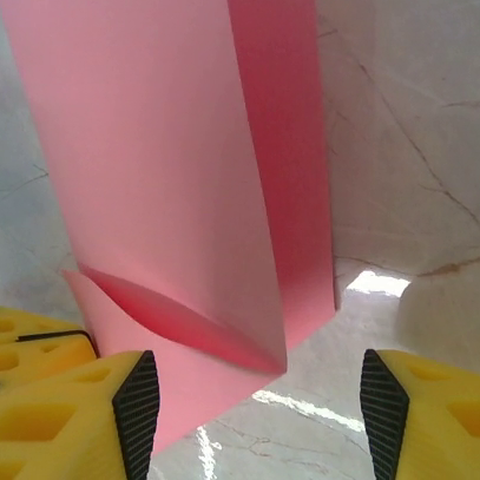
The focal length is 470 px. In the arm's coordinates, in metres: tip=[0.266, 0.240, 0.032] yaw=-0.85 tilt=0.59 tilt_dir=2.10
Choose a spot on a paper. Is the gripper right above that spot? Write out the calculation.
Paper: at (152, 126)
Spot straight below the gripper: (291, 338)
Offset right in the image ≈ -0.035 m
Offset up in the image ≈ 0.044 m
Image right, in the arm's axes = (cos(yaw), sin(yaw)) = (cos(-0.85), sin(-0.85)) = (0.660, -0.751)
Image up, in the arm's axes = (-sin(yaw), cos(yaw)) = (0.751, 0.660)
Move = offset right * image right + offset up * image up = -0.035 * (0.660, -0.751) + 0.044 * (0.751, 0.660) = (0.010, 0.055) m
Target = tip + move = (0.266, 0.240) + (0.010, 0.055) = (0.276, 0.295) m
Distance to move = sqrt(0.010^2 + 0.055^2) = 0.056 m
Lined up (within 0.02 m)? 0.056 >= 0.02, so no
